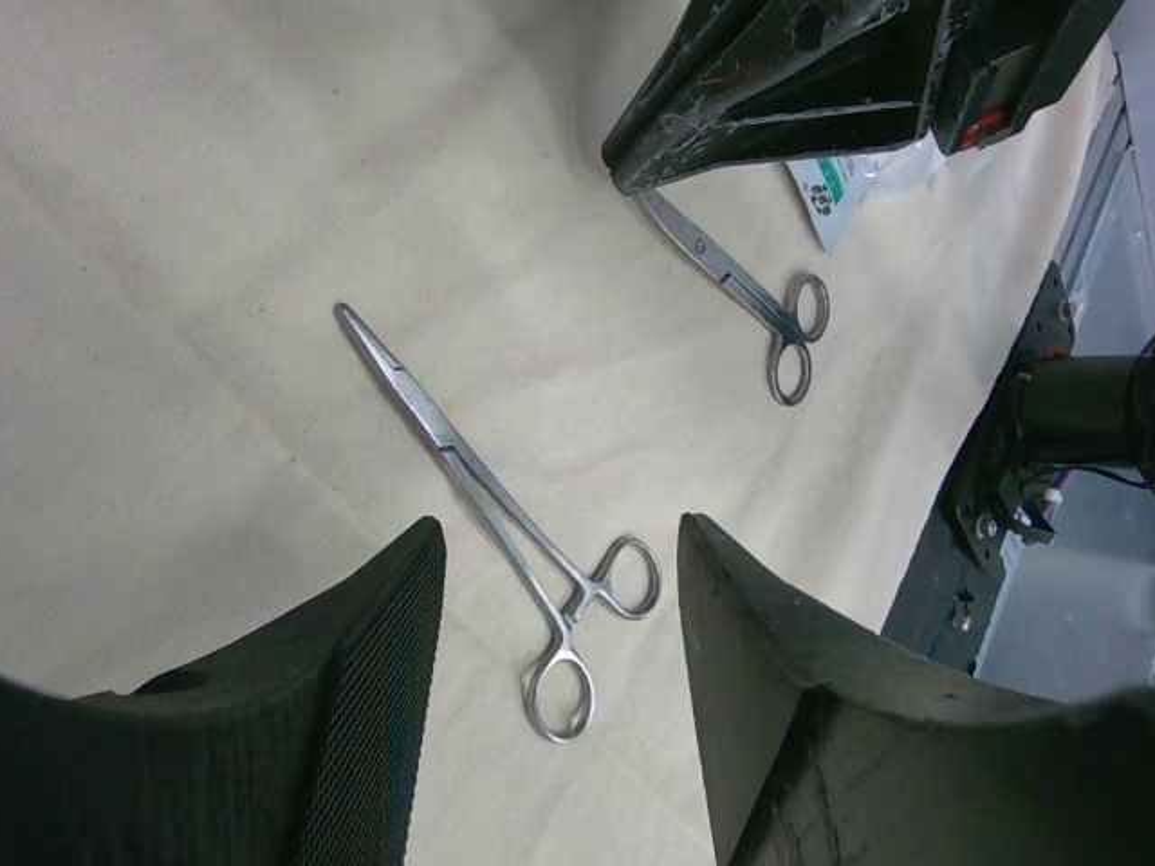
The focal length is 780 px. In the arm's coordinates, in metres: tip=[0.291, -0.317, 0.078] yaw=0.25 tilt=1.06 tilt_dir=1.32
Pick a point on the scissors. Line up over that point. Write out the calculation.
Scissors: at (461, 460)
Going straight down, the gripper lands at: (406, 510)
Gap right in the image: about 0.015 m
Gap up in the image: about 0.013 m
Image right, in the arm's axes = (cos(yaw), sin(yaw)) = (cos(0.25), sin(0.25)) = (0.969, 0.247)
Image up, in the arm's axes = (-sin(yaw), cos(yaw)) = (-0.247, 0.969)
Move = gap right * image right + gap up * image up = 0.015 * (0.969, 0.247) + 0.013 * (-0.247, 0.969) = (0.011, 0.016) m
Target = tip + move = (0.291, -0.317) + (0.011, 0.016) = (0.302, -0.301) m
Length of the move = sqrt(0.011^2 + 0.016^2) = 0.019 m
Already lined up (within 0.02 m)? 0.019 < 0.02, so yes
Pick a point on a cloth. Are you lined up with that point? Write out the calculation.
Cloth: at (105, 459)
Going straight down, the gripper lands at: (406, 510)
Gap right in the image: about -0.067 m
Gap up in the image: about 0.015 m
Image right, in the arm's axes = (cos(yaw), sin(yaw)) = (cos(0.25), sin(0.25)) = (0.969, 0.247)
Image up, in the arm's axes = (-sin(yaw), cos(yaw)) = (-0.247, 0.969)
Move = gap right * image right + gap up * image up = -0.067 * (0.969, 0.247) + 0.015 * (-0.247, 0.969) = (-0.069, -0.002) m
Target = tip + move = (0.291, -0.317) + (-0.069, -0.002) = (0.222, -0.319) m
Length of the move = sqrt((-0.069)^2 + (-0.002)^2) = 0.069 m
Lined up (within 0.02 m)? 0.069 >= 0.02, so no
